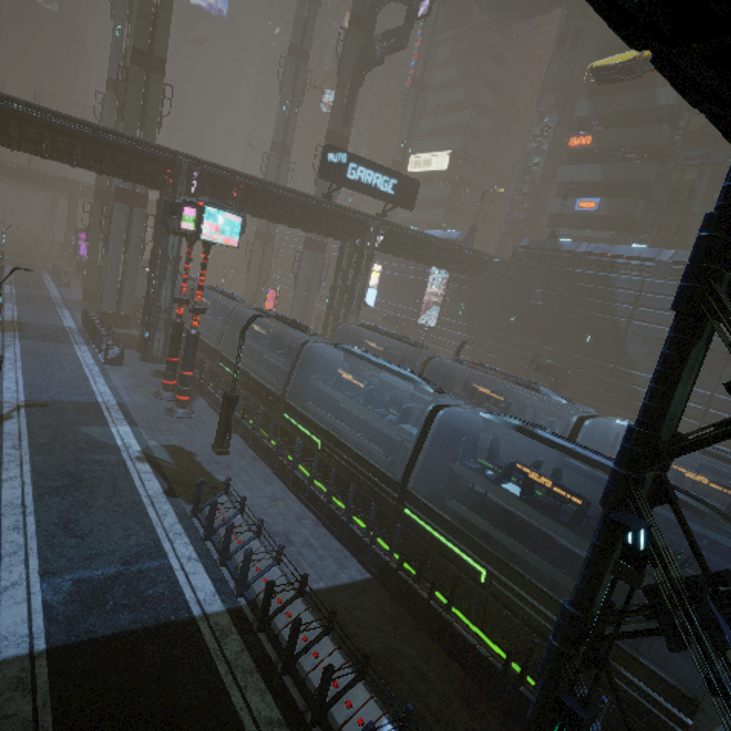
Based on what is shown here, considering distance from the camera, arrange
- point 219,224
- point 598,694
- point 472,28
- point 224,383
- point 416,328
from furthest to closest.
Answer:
point 472,28
point 416,328
point 224,383
point 219,224
point 598,694

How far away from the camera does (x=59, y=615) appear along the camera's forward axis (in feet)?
31.2

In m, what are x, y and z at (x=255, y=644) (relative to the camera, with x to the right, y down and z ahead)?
(-2.34, 5.91, 10.07)

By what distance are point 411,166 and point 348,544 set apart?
6502 cm

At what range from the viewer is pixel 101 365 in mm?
26696

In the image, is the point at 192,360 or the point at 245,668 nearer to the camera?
the point at 245,668

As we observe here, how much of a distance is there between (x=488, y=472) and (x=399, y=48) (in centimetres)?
3563

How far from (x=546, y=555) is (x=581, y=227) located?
41.7 metres

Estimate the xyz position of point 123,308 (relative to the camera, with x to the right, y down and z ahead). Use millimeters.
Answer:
(-18425, -4265, 36560)

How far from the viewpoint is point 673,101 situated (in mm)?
42436

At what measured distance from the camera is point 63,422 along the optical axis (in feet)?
60.3

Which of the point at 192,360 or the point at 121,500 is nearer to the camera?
the point at 121,500

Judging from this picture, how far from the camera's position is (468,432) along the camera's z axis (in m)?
15.5

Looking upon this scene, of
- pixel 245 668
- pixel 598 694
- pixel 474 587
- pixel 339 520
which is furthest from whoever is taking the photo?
pixel 339 520

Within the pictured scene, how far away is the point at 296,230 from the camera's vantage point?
7294cm

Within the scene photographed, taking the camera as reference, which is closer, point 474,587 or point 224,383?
point 474,587

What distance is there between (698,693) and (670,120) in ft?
159

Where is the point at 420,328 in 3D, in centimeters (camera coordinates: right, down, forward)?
(545, -362, 4971)

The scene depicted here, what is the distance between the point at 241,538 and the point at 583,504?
8.41 metres

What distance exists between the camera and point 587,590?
758 cm

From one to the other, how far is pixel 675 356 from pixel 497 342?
36.1 metres

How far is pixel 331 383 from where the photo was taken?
63.5 feet

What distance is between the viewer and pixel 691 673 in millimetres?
10636
